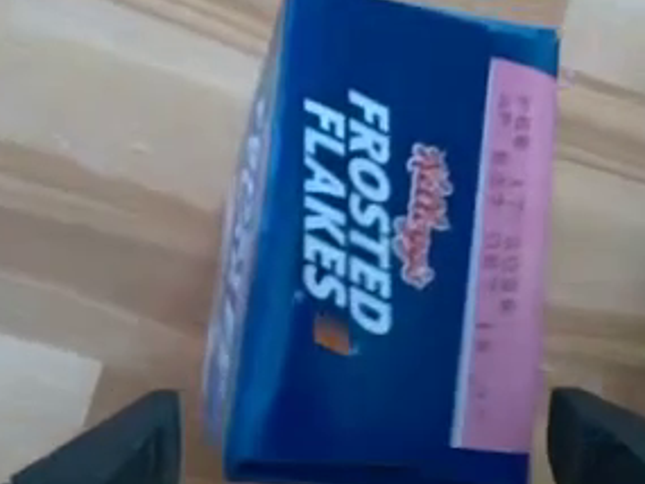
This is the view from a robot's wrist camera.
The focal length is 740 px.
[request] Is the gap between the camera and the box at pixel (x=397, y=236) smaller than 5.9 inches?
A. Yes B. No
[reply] A.
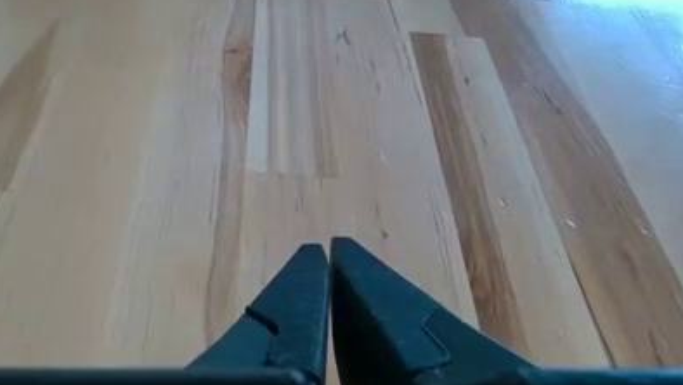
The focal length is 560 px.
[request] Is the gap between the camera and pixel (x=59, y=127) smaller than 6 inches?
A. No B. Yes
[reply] A.
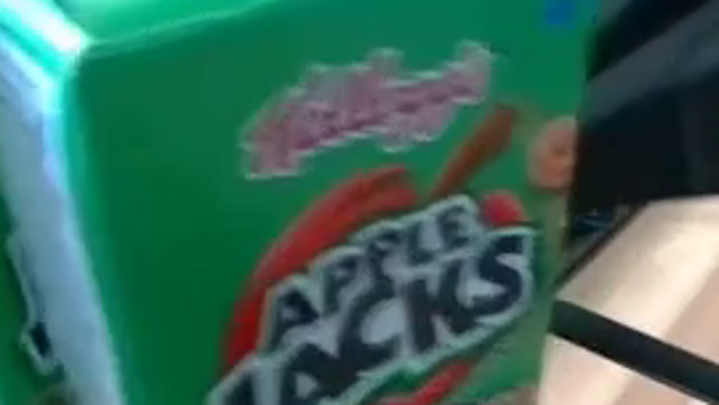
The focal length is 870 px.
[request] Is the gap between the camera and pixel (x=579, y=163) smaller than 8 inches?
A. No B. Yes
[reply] B.
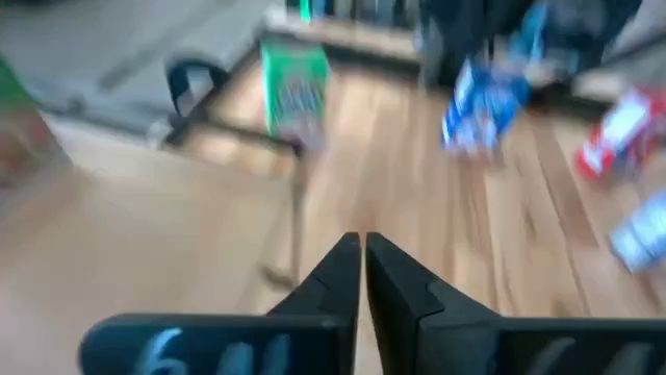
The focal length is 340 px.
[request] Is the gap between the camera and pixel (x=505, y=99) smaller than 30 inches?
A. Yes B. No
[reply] A.
